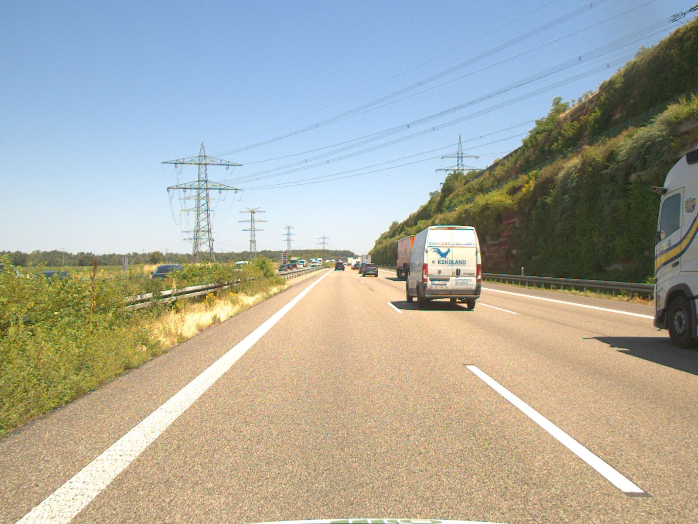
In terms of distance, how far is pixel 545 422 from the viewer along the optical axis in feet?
22.1

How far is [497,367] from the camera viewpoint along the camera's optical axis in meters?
10.4

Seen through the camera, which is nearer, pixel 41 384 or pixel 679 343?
pixel 41 384

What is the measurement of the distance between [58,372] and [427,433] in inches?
163

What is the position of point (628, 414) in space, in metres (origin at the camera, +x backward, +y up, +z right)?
(-7.23, -1.48, 2.86)

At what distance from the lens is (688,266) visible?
530 inches

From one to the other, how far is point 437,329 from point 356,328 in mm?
1902

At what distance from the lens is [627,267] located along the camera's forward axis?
128 feet

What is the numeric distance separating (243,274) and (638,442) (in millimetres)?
26992

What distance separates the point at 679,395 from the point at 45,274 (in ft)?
28.4

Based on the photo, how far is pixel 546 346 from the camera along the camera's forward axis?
13365mm

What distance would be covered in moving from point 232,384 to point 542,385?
12.8 feet

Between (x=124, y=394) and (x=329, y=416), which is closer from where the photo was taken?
(x=329, y=416)

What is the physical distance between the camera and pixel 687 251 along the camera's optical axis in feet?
44.4

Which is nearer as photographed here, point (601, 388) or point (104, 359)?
point (601, 388)

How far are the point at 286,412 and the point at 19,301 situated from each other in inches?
184

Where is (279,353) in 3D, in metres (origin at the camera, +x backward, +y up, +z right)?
(-11.85, -1.45, -1.17)

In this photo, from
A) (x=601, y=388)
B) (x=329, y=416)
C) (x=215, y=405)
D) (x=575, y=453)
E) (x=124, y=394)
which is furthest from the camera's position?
(x=601, y=388)

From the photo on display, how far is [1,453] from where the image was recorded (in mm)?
5564

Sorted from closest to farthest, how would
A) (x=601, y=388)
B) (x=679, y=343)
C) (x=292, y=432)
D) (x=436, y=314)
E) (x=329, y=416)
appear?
1. (x=292, y=432)
2. (x=329, y=416)
3. (x=601, y=388)
4. (x=679, y=343)
5. (x=436, y=314)

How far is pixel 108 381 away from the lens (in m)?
8.78

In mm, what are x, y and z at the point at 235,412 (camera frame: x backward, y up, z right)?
(-7095, -1439, -1144)

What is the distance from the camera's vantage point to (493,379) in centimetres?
927
